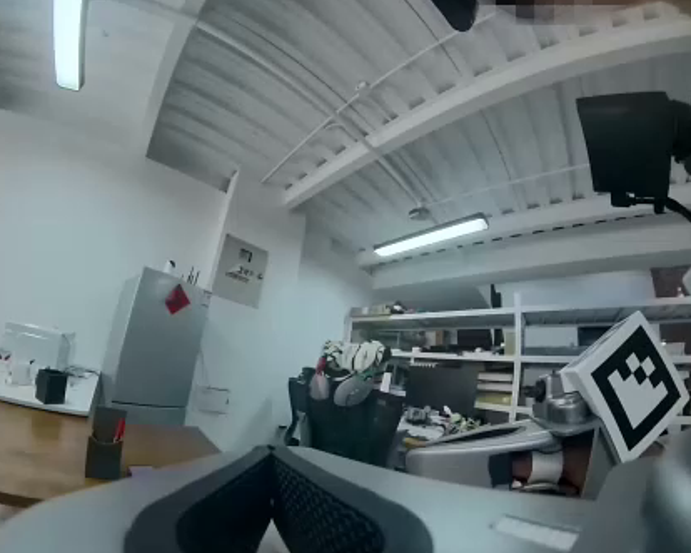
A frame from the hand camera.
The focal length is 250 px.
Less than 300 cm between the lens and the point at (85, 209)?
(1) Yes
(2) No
(1)
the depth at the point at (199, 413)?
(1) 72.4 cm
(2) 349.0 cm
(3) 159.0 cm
(3)
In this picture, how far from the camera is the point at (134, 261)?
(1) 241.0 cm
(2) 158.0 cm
(2)
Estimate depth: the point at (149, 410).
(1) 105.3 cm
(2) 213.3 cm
(1)
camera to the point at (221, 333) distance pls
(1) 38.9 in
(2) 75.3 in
(2)
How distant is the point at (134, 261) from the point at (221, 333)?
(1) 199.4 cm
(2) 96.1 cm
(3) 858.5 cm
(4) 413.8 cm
(2)
